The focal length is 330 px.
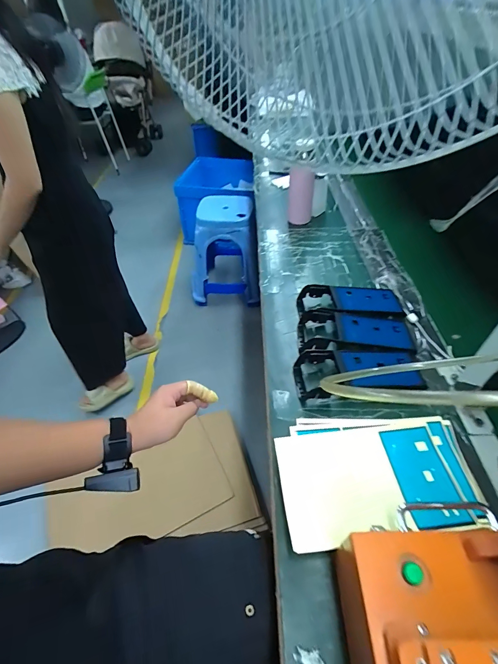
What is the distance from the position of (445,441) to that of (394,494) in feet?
0.38

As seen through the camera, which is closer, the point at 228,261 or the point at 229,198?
the point at 229,198

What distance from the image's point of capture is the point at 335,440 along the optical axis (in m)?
0.48

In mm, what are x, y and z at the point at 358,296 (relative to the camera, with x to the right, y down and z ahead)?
(238, -77, 711)

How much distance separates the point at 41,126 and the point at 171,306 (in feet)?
3.99

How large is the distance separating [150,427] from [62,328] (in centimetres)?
81.8

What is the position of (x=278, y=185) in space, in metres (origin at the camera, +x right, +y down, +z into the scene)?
(0.113, -0.560, 1.246)

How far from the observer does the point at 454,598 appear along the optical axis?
0.28m

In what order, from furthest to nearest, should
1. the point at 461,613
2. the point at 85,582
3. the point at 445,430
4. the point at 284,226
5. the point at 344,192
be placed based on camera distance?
the point at 344,192, the point at 284,226, the point at 445,430, the point at 85,582, the point at 461,613

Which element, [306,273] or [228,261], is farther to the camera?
[228,261]

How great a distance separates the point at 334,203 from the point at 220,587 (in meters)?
1.06

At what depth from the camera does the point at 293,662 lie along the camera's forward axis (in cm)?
34.2

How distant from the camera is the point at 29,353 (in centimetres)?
177.0

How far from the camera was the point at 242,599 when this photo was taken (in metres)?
0.42

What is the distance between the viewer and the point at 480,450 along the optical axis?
0.49 metres

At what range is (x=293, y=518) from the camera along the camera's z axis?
405mm

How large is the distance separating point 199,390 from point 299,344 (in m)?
0.23

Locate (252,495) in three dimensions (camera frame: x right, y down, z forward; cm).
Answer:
(1.1, 56.0, 111.6)

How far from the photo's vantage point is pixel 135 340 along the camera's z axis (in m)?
1.60

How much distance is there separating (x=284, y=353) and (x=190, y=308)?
4.523 feet

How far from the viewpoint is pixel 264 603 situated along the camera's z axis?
421 millimetres

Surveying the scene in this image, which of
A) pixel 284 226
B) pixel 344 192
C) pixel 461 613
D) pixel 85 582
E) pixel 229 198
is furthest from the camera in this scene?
pixel 229 198

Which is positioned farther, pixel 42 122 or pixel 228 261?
pixel 228 261
